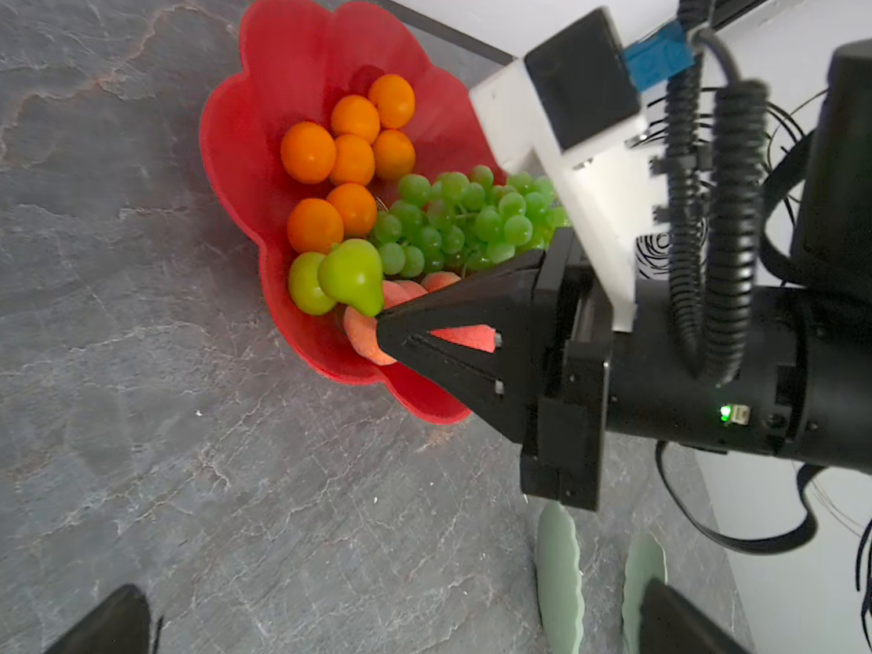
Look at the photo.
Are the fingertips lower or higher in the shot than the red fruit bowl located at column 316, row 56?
Lower
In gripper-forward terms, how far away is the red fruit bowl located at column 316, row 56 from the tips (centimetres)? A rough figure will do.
29 cm
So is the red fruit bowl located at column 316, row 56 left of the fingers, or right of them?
Left
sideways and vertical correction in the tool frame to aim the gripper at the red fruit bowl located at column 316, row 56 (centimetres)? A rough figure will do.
5 cm to the left; 7 cm up
